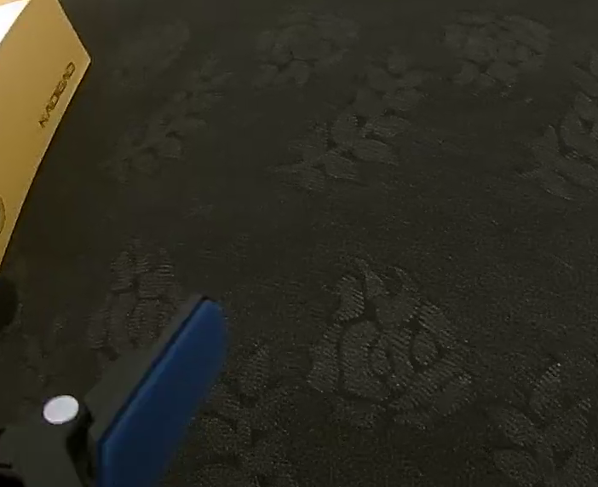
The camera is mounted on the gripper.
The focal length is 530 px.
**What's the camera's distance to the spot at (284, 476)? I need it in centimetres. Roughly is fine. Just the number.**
27

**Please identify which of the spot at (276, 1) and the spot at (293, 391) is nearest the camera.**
spot at (293, 391)

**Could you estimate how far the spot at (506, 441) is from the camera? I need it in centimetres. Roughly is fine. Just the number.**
25

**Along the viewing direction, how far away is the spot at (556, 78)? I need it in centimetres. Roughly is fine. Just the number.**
35

